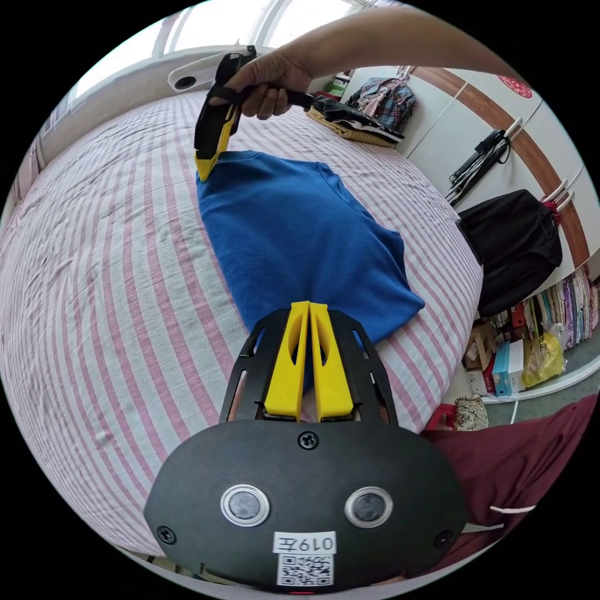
Q1. Estimate the depth separation of point (319,224) relative to point (192,394).
A1. 97 millimetres

Q2. I want to know how far point (192,394) is from point (319,224).
A2. 265 millimetres

Q3. Looking at this photo, would you say point (353,229) is nearer to the camera than point (454,267)? (Y/N)
A3. Y

Q4. What is the true 3D distance from point (353,229) to point (310,190)?
A4. 99 millimetres

Q5. How far from the camera would you say point (428,232) is?
A5. 381 millimetres

Q6. For the log: distance between point (428,232) and point (255,217)?
A6. 443 millimetres

Q7. I'm trying to figure out if point (310,190) or point (255,217) is closer to the camera. Which?
A7. Point (255,217)

